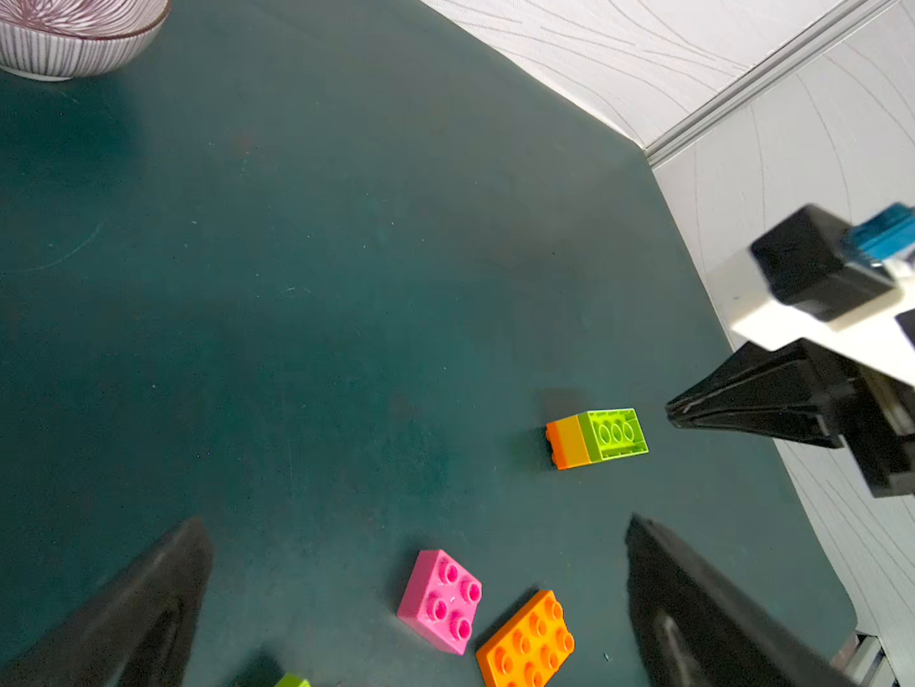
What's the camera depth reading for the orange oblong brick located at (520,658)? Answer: 23.0 centimetres.
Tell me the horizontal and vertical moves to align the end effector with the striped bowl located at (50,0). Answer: 19.4 centimetres to the left, 11.9 centimetres up.
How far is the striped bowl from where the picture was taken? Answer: 22.4 centimetres.
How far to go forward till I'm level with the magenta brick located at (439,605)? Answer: 6.1 centimetres.
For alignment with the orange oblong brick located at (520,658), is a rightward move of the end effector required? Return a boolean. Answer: True
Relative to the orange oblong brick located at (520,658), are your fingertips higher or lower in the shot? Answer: Higher.
